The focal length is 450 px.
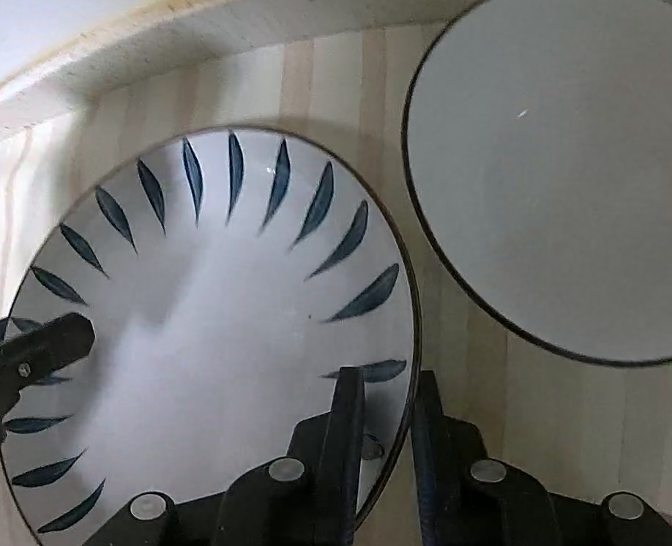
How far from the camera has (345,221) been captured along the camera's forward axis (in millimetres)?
142

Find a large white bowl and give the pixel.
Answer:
(599, 165)

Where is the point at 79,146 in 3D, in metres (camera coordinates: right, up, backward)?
(-0.158, 0.075, -0.233)

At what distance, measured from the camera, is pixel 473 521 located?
6.6cm

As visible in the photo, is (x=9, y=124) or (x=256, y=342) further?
(x=9, y=124)

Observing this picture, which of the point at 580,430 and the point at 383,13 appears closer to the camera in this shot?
the point at 580,430

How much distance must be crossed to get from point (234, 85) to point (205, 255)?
88 mm

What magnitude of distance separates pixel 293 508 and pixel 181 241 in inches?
4.93

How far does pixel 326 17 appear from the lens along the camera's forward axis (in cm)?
17.3

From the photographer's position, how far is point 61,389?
0.165 m

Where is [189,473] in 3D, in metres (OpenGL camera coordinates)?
(-0.056, -0.075, -0.150)

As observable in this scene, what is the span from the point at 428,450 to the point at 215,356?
96mm

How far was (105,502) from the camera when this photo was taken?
148mm

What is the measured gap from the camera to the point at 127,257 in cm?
17.3

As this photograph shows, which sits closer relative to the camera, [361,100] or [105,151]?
[361,100]

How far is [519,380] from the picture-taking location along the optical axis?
142 millimetres

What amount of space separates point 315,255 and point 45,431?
0.139 m

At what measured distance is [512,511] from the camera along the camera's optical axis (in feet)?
0.204
